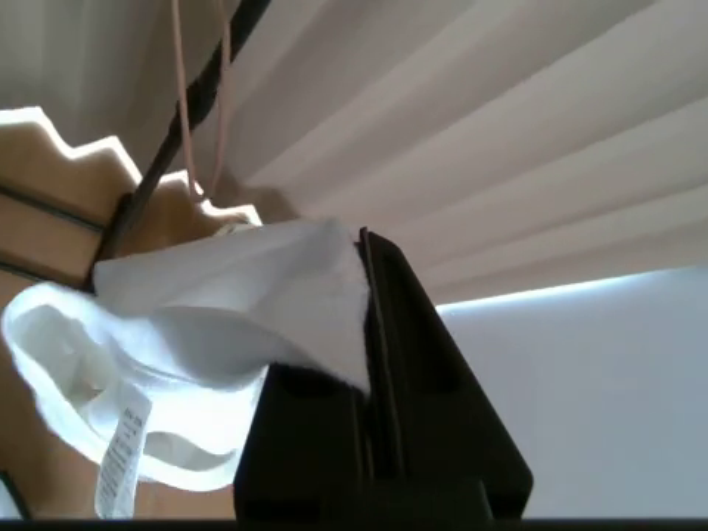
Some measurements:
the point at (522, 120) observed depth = 31.3 in
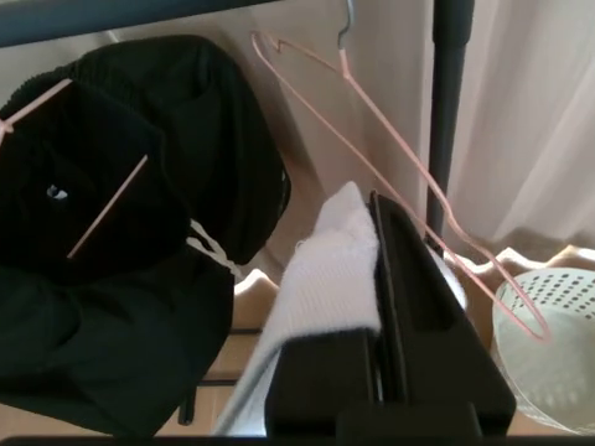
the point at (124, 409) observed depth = 23.1 in
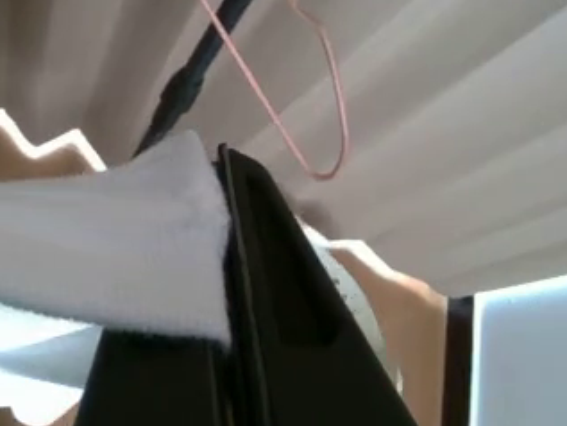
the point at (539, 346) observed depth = 56.7 in
